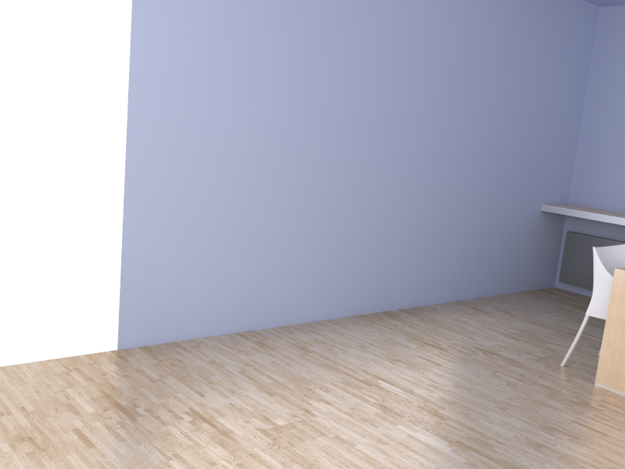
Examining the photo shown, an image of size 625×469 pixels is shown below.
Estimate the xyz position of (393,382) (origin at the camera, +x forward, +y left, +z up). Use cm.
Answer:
(379, -45, -82)

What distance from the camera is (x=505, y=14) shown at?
218 inches

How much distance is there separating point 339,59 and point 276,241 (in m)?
1.27

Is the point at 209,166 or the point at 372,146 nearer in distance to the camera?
the point at 209,166

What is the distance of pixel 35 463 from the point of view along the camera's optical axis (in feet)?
8.56

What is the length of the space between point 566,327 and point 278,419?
2995 mm

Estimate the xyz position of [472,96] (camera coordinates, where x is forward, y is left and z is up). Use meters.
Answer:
(5.46, -1.28, 1.10)

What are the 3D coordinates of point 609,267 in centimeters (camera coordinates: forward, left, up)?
(440, -193, -22)

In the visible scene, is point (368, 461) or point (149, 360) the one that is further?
point (149, 360)

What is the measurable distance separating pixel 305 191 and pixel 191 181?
0.85 m

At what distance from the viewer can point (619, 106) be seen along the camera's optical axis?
625 centimetres

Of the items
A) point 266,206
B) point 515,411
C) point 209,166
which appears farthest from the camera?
point 266,206

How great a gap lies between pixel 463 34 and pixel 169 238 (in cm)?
282

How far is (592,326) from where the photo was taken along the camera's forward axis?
5.39 m

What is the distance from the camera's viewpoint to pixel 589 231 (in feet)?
21.3

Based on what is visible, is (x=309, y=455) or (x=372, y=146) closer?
(x=309, y=455)

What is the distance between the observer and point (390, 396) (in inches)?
141

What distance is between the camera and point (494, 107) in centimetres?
566

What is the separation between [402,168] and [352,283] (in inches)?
37.0

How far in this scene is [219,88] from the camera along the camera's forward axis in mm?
4025

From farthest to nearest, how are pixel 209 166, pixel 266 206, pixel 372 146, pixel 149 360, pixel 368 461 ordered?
pixel 372 146, pixel 266 206, pixel 209 166, pixel 149 360, pixel 368 461

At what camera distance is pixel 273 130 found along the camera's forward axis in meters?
4.32

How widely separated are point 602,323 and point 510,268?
39.5 inches
